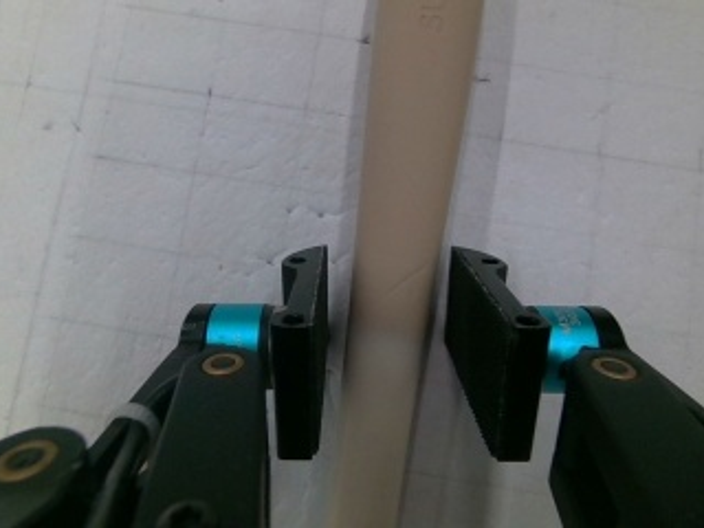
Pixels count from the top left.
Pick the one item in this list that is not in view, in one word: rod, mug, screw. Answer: mug
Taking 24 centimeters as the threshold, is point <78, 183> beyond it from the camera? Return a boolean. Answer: False
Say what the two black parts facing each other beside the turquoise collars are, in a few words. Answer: robot gripper fingers
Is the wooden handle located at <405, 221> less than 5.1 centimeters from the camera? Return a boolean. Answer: False
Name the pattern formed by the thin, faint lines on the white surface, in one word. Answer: grid
